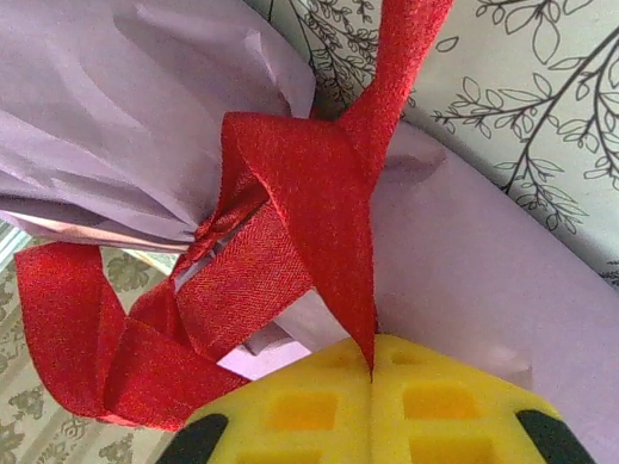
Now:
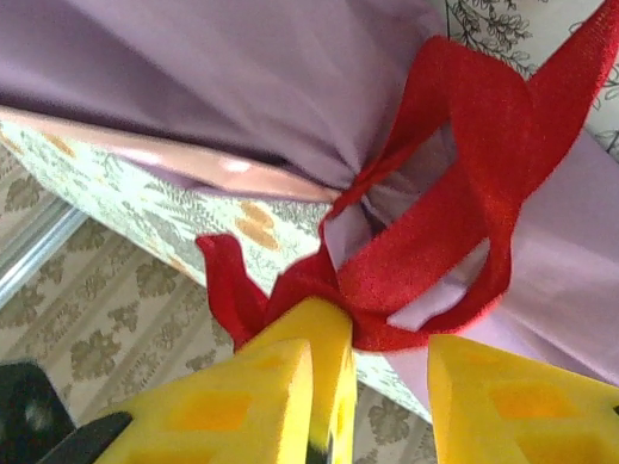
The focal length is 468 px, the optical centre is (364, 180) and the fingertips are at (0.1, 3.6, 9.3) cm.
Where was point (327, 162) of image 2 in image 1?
[155, 218]
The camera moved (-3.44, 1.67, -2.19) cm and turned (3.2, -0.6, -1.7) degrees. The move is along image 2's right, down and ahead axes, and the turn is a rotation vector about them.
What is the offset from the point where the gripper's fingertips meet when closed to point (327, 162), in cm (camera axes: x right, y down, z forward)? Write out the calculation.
Match in image 1: (155, 218)
Lens distortion: small
Without the rotation = (155, 218) rotated by (-3.2, 0.6, 1.7) degrees = (158, 238)
Parallax in x = 158 - 327 = -169 px
Pixels from centre = 158 - 364 = -206 px
Depth = (focal length * move right - pixels from centre * move ahead) / parallax = (468 * (-3.44) - (-206) * (-2.19)) / (-169) = (-1609.92 - 451.14) / (-169) = -2061.06 / (-169) = 12.2 cm
Right of the camera = (x - centre x) * depth / focal length = (327 - 364) * 12.2 / 468 = -1.0 cm
Down from the camera = (y - centre y) * depth / focal length = (162 - 180) * 12.2 / 468 = -0.5 cm
From the fingertips = (right, down, depth) - fingertips = (-1.0, -0.5, 12.2) - (0.1, 3.6, 9.3) = (-1.1, -4.1, 2.9) cm
Would closing now pinch that exact spot? no
